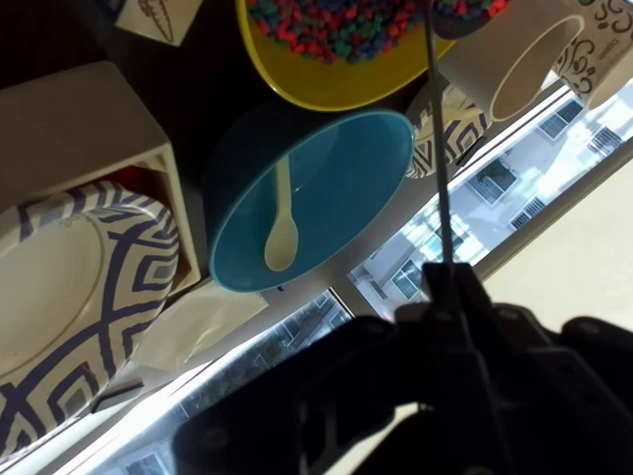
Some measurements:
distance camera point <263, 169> It's about 26.9 cm away.
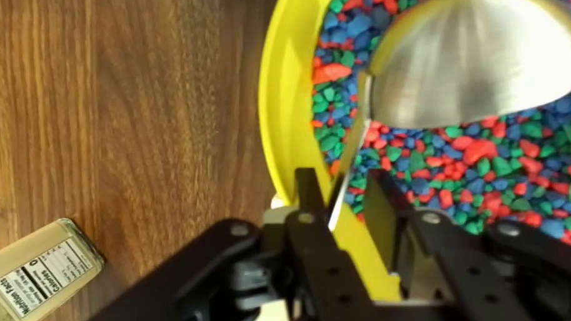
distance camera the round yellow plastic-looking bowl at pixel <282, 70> It's about 17.1 cm away.
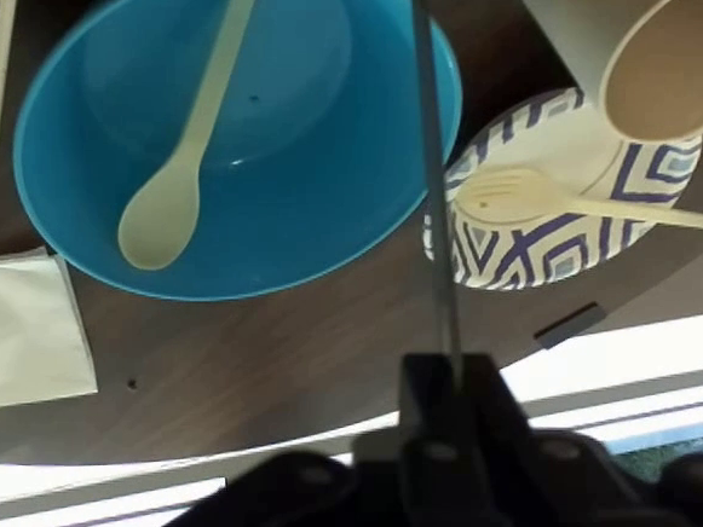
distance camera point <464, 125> It's about 46.0 cm away.
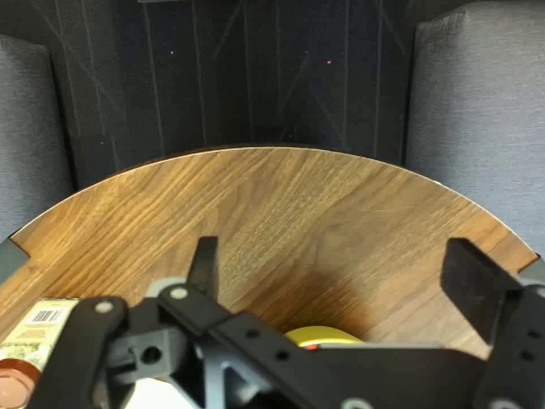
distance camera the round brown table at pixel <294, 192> It's about 38.4 cm away.
